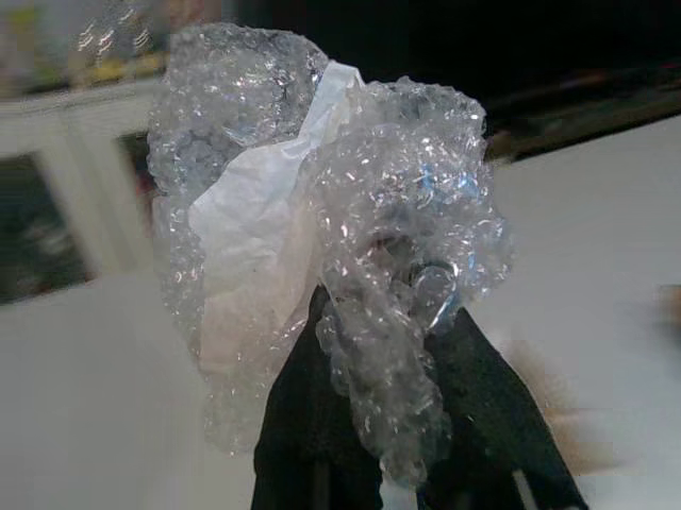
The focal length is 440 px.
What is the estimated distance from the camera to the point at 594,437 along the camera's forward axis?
0.671 ft

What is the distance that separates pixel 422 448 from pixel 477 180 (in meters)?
0.048

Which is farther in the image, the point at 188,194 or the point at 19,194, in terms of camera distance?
the point at 19,194

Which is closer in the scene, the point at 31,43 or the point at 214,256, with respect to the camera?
the point at 214,256

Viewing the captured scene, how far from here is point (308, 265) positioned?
110 millimetres

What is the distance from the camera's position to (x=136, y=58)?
97.0 cm

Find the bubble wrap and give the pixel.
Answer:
(324, 234)

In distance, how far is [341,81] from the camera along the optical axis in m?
0.121

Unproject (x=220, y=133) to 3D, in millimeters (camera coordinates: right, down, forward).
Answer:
(-37, -36, 130)

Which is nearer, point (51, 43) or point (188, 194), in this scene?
point (188, 194)

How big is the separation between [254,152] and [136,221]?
806 mm

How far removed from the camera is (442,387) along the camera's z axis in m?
0.062

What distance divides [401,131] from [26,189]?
3.051 ft

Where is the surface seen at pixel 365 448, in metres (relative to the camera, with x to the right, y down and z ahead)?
(0.003, 0.027, 0.062)

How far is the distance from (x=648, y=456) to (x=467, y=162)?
0.189 meters

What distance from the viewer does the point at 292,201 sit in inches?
4.77

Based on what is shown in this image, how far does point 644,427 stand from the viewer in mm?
205

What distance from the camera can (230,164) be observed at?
128mm
